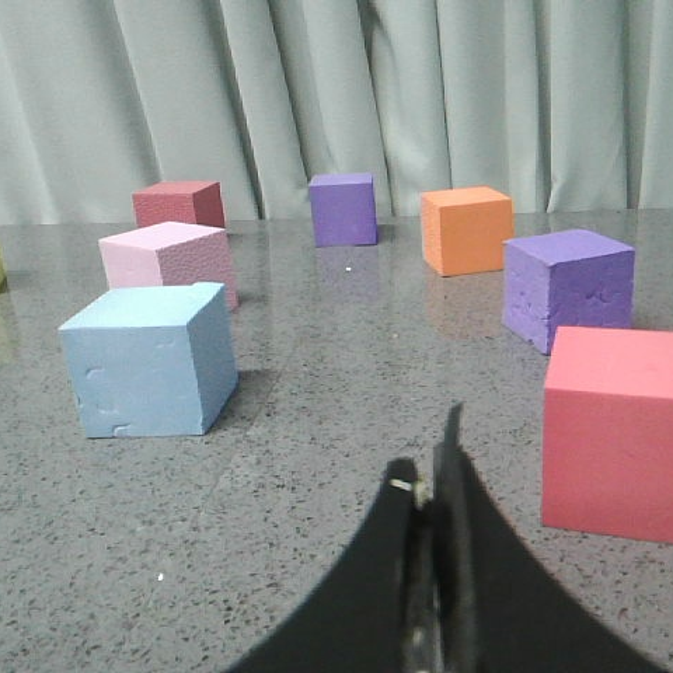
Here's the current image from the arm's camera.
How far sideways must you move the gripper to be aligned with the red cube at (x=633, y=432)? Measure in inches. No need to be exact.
3 inches right
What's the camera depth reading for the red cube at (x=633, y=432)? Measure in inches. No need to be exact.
about 10 inches
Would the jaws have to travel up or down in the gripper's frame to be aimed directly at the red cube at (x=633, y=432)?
down
